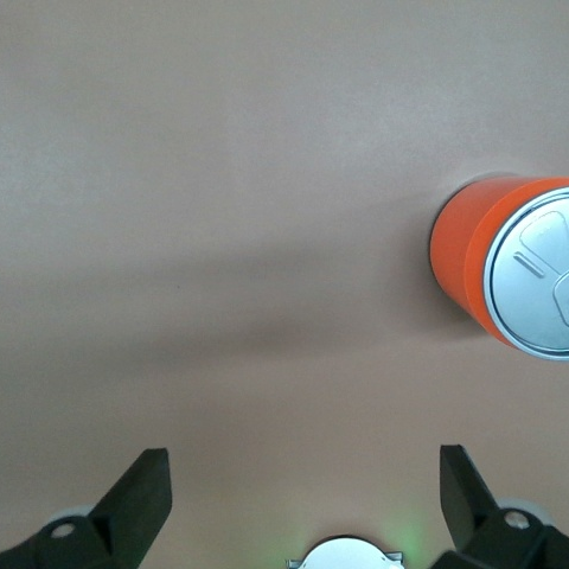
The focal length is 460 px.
In gripper-forward terms, how far away is the can at [550, 260] from the tips? In cm, please. A rough figure will do. Don't use digits.
=> Twenty-six centimetres.
For alignment with the can at [550, 260], how should the TCP move sideways and vertically in the tool frame? In cm, please. A rough figure will do. Don't use digits.
=> Right: twenty-one centimetres; up: five centimetres.
